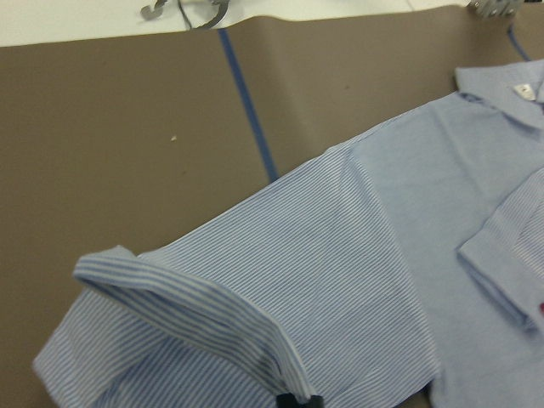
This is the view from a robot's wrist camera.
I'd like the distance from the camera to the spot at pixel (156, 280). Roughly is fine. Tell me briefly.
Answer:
The camera is 190 millimetres from the spot at pixel (156, 280).
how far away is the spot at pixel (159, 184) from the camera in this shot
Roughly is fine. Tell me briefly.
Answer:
Looks like 326 millimetres.
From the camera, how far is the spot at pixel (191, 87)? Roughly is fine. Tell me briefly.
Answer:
Estimated at 381 millimetres.
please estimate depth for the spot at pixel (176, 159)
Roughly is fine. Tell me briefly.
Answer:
Depth: 340 millimetres.
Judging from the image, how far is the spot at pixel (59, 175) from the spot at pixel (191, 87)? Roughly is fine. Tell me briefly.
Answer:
roughly 144 millimetres
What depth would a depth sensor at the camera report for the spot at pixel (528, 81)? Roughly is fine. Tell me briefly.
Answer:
It's roughly 450 millimetres from the lens.
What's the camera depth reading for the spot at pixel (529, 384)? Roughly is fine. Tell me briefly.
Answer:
I'd estimate 282 millimetres.
